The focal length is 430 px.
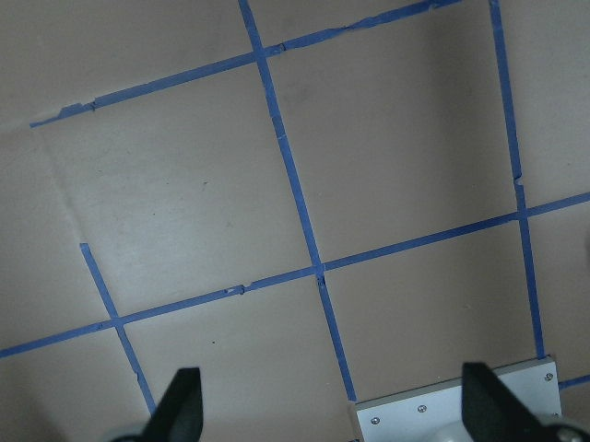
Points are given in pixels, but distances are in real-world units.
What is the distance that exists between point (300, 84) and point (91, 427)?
1.636 ft

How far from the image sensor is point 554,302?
20.22 inches

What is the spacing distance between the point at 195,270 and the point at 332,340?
0.18 metres

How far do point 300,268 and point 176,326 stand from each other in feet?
0.54

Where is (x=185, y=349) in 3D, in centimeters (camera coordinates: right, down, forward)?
(-13.5, 15.6, 52.0)

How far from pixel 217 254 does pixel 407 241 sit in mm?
218

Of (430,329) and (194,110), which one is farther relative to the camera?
(430,329)

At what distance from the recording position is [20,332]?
0.51 meters

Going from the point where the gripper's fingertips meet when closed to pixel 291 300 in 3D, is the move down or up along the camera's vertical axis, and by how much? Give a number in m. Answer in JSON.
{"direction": "down", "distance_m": 0.036}

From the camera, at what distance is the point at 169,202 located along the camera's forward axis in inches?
18.58

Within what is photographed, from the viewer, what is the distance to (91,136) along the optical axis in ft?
1.48

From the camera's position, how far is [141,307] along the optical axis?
0.51 metres

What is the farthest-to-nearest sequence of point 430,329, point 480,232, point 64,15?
point 430,329, point 480,232, point 64,15

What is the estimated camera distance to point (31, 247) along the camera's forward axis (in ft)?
1.58

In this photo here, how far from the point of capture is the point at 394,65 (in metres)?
0.44

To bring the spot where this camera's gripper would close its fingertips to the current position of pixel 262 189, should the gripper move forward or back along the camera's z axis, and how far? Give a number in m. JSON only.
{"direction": "forward", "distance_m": 0.310}

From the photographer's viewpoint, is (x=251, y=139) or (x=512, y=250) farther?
(x=512, y=250)

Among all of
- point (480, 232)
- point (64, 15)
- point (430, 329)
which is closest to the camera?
point (64, 15)

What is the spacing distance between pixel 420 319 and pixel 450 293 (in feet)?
0.16

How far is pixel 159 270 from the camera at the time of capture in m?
0.49

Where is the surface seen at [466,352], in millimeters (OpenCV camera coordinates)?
(210, 162, 529)

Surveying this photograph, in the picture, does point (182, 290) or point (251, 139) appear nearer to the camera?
point (251, 139)

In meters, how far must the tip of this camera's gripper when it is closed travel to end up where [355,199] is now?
0.33

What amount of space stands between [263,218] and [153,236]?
0.12 meters

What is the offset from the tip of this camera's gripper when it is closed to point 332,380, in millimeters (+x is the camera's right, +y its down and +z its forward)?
(33, 142, 376)

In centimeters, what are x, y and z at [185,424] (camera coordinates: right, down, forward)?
(-3.3, 6.0, 12.6)

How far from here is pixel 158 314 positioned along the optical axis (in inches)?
19.98
